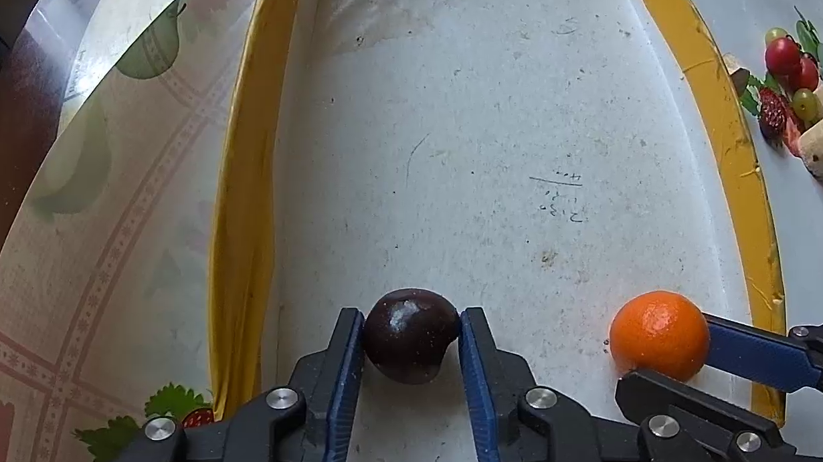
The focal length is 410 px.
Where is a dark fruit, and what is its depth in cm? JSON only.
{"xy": [410, 325], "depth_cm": 10.8}
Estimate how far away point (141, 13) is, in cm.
22.1
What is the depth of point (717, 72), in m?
0.14
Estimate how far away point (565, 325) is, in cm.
13.4
